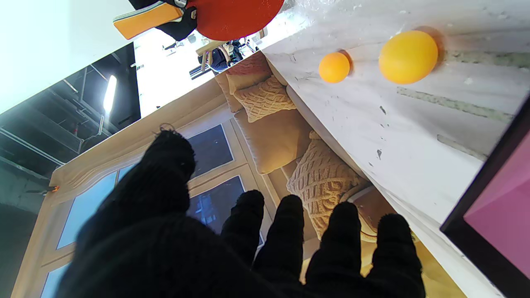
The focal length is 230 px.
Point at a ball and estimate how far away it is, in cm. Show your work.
Location: (409, 52)
Endpoints: (408, 31), (408, 83)
Apparent size = 83 − 31 = 52 px
Real size ≈ 3.8 cm
Distance = focal length × real size / apparent size = 230 × 3.8 / 52 = 16.8 cm
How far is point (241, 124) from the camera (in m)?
0.820
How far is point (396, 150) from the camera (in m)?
0.296
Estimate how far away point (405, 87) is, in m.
0.223
